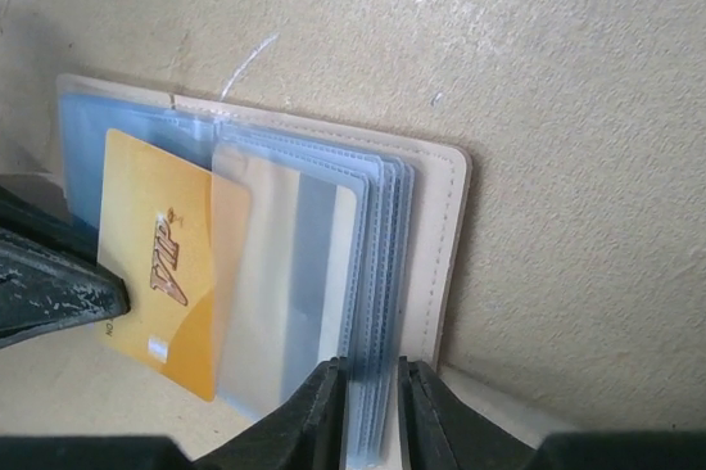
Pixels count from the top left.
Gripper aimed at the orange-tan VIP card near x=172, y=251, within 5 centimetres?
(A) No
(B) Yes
(A) No

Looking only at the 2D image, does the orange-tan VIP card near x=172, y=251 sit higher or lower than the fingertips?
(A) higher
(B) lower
(A) higher

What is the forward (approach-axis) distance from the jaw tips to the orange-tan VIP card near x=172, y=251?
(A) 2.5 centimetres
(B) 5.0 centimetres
(B) 5.0 centimetres

